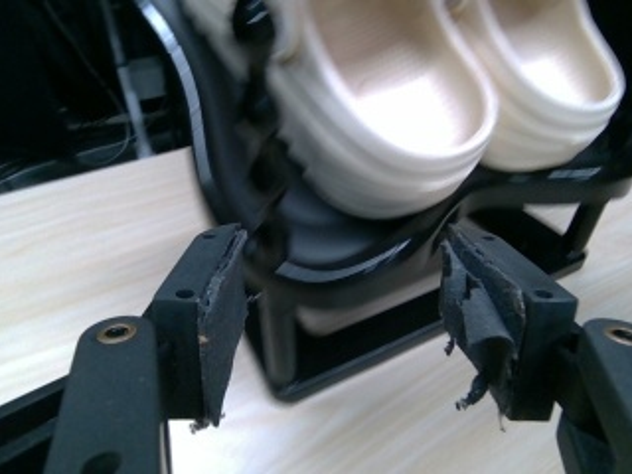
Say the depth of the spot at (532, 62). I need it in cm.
25.2 centimeters
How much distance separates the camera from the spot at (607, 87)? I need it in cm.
22.7 centimeters
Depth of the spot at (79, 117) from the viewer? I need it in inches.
68.1 inches
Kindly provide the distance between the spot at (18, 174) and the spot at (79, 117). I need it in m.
0.339 meters
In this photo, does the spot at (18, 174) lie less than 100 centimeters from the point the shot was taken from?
no
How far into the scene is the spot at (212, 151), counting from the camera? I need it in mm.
221 millimeters
